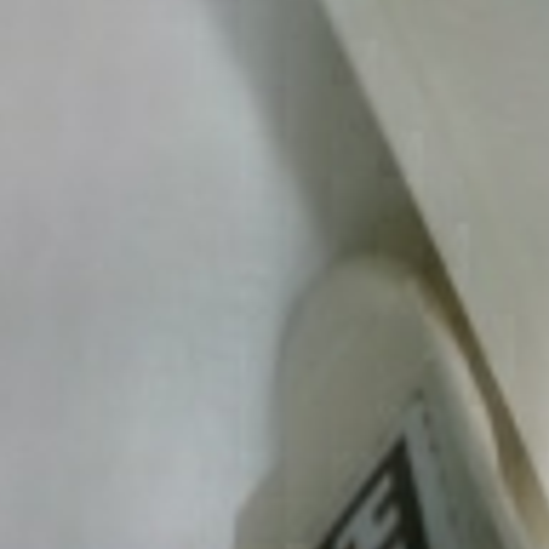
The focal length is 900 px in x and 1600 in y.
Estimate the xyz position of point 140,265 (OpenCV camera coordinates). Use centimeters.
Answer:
(-2.2, -0.1, 14.8)

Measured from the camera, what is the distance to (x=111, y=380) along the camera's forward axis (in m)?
0.151

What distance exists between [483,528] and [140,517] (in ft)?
0.279

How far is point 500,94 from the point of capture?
119mm

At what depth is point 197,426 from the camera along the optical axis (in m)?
0.152

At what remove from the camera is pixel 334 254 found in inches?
5.81

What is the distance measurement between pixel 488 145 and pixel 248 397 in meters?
0.050

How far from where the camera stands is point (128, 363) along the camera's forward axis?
0.151 meters

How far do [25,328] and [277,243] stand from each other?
0.136 ft

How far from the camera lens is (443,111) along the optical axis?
0.391 ft

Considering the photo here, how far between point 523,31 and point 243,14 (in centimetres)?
4.6

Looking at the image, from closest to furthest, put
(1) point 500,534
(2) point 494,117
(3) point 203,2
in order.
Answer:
(1) point 500,534
(2) point 494,117
(3) point 203,2

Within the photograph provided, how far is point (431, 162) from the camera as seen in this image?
0.394 ft

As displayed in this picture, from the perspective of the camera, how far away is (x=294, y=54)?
14.4cm

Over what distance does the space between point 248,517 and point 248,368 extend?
0.103ft

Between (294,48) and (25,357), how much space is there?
5.2cm

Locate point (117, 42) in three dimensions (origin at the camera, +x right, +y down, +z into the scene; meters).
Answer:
(-0.025, -0.020, 0.144)

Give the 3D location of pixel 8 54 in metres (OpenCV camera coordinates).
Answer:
(-0.041, -0.019, 0.144)

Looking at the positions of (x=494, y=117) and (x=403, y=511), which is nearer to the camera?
(x=403, y=511)

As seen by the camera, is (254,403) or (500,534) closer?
(500,534)

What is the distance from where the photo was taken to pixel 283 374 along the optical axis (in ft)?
0.481

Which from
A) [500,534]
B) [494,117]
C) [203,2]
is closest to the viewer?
[500,534]
